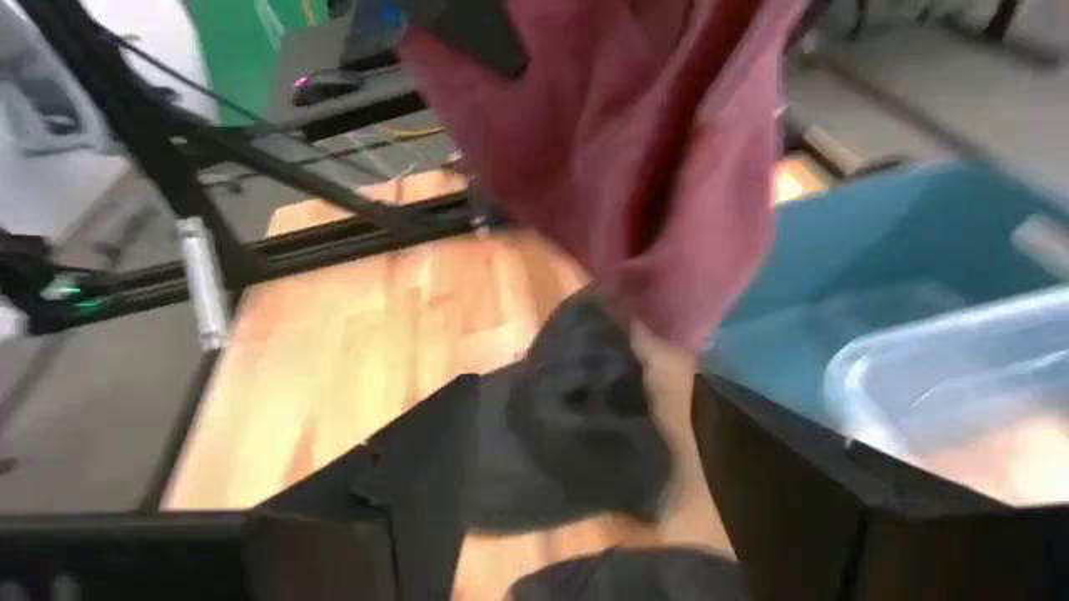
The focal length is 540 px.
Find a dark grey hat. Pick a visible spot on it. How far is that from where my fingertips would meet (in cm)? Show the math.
Where the fingertips would meet: at (597, 393), depth: about 10.9 cm
Dark grey hat: at (573, 464), depth: about 39.0 cm
Ahead = object depth - fingertip depth = 39.0 - 10.9 = 28.1 cm
Right of the fingertips: about 1.0 cm
Down from the fingertips: about 9.9 cm
Straight-line distance = sqrt(ahead^2 + right^2 + down^2) = sqrt(28.1^2 + 1.0^2 + 9.9^2) = 29.8 cm
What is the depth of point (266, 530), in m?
0.036
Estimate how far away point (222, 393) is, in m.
0.558
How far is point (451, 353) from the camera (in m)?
0.545
